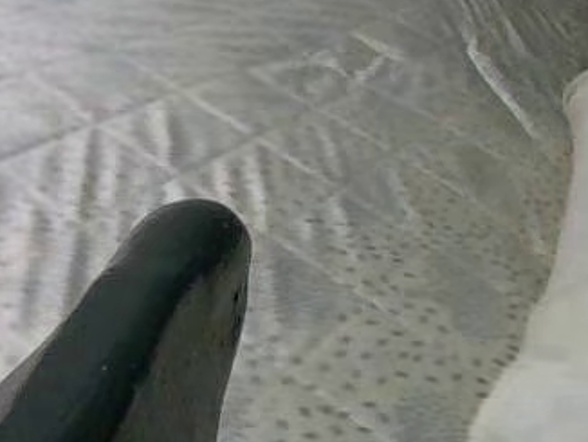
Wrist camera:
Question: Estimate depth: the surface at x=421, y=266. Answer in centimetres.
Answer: 62.6 centimetres

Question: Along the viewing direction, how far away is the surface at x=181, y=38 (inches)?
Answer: 32.6 inches

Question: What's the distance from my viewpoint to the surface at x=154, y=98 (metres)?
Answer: 0.733 metres

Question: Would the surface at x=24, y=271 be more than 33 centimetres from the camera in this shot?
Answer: yes

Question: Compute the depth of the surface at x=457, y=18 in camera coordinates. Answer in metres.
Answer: 1.019 metres

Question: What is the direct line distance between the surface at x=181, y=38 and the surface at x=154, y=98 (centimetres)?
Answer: 12.5 centimetres

